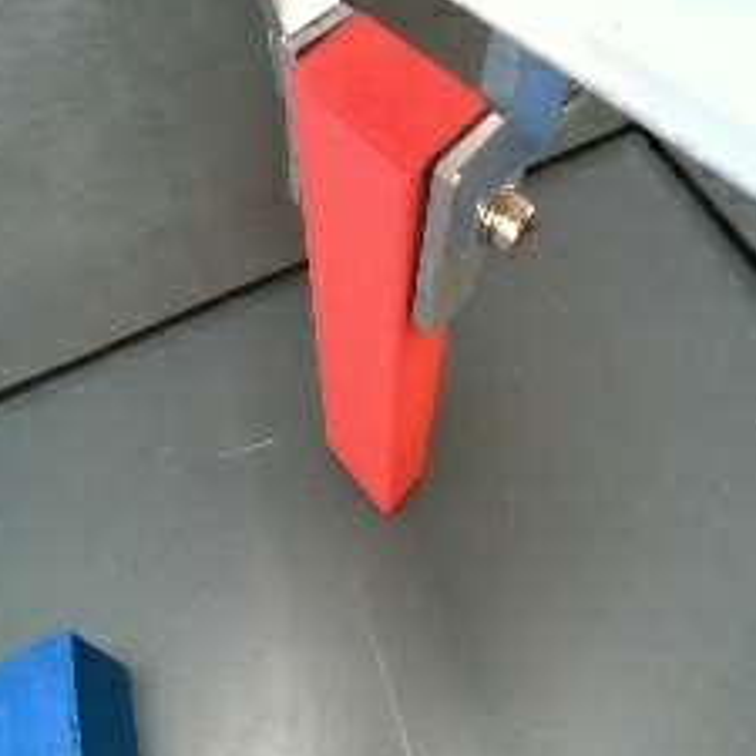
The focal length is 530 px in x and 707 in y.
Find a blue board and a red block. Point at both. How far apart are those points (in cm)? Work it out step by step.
Blue board: at (62, 703), depth ≈ 16.1 cm
Red block: at (371, 112), depth ≈ 12.8 cm
Offset across the image ≈ 15.7 cm
Depth offset = 16.1 - 12.8 = 3.3 cm
Straight-line distance = sqrt(offset across the image^2 + depth offset^2) = sqrt(15.7^2 + 3.3^2) = 16.0 cm
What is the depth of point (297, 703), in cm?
20.3
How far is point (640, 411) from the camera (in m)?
0.25
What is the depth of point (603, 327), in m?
0.27
